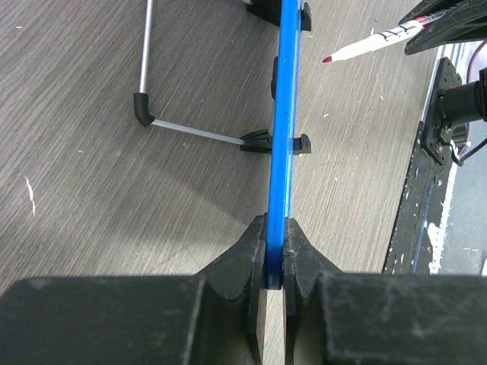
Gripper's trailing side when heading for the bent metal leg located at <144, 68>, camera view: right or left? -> right
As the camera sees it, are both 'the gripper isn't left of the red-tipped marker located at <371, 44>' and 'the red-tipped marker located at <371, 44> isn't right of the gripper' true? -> no
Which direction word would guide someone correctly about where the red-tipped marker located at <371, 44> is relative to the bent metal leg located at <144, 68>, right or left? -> right
